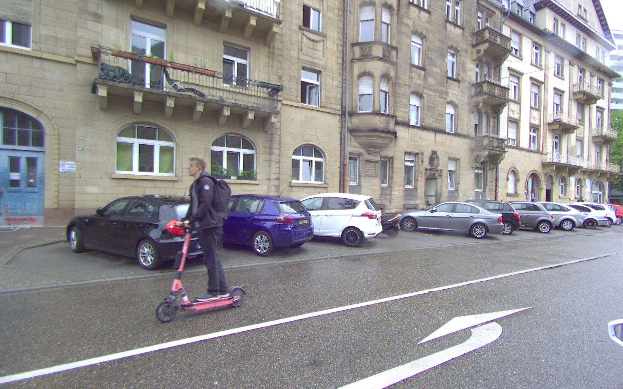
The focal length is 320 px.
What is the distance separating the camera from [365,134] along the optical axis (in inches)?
674

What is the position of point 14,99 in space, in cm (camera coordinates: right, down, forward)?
(-942, -296, 1005)

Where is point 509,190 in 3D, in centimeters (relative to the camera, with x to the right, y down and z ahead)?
(1598, -50, 2606)

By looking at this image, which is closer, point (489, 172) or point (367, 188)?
point (367, 188)

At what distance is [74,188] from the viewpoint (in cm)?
1063

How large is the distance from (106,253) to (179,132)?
6076 millimetres

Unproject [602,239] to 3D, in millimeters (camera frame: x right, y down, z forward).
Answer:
(11821, 1659, 13078)

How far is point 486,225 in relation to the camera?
1306cm

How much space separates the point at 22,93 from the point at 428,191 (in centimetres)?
2098

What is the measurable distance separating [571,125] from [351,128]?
85.8ft

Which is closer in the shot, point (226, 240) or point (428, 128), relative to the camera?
point (226, 240)

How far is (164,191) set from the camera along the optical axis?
12.1 metres

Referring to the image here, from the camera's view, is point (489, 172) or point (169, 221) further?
point (489, 172)

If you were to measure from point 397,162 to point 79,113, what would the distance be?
50.8 ft

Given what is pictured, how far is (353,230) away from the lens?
32.0 feet

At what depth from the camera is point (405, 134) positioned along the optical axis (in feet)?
64.1

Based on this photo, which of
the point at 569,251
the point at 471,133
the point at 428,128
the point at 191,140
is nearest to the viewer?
the point at 569,251

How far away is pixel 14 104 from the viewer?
33.2ft

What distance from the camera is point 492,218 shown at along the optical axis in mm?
12987

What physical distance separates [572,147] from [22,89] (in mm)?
40820

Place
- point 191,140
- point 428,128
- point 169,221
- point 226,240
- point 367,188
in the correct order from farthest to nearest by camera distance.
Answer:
1. point 428,128
2. point 367,188
3. point 191,140
4. point 169,221
5. point 226,240

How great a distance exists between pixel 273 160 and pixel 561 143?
31191 mm

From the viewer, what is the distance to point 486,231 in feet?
44.8
